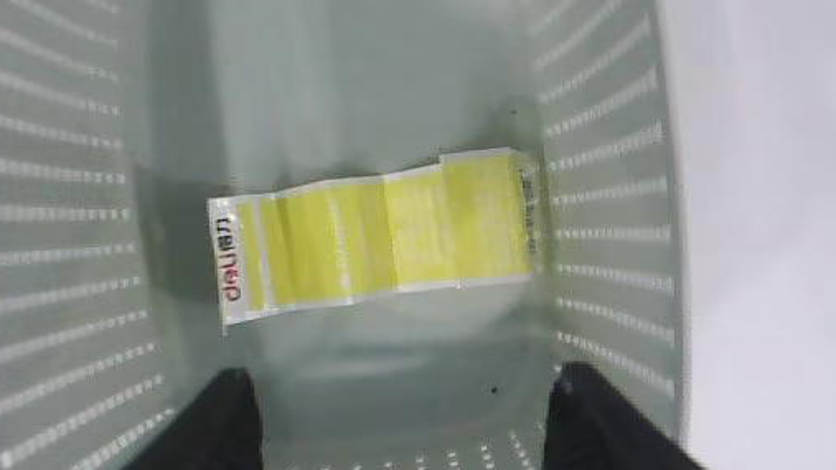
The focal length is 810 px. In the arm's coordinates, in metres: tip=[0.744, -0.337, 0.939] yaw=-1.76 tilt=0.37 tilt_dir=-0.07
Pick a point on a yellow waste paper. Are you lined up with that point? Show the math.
Yellow waste paper: at (378, 244)
Where the gripper would land: (408, 275)
Gap right in the image ≈ -0.010 m
Gap up in the image ≈ 0.009 m
Image right, in the arm's axes = (cos(yaw), sin(yaw)) = (cos(-1.76), sin(-1.76)) = (-0.188, -0.982)
Image up, in the arm's axes = (-sin(yaw), cos(yaw)) = (0.982, -0.188)
Move = gap right × image right + gap up × image up = -0.010 × (-0.188, -0.982) + 0.009 × (0.982, -0.188) = (0.011, 0.008) m
Goal = tip + move = (0.744, -0.337) + (0.011, 0.008) = (0.755, -0.329) m
Distance to move = √(0.011² + 0.008²) = 0.014 m
Lined up (within 0.02 m)? 0.014 < 0.02, so yes
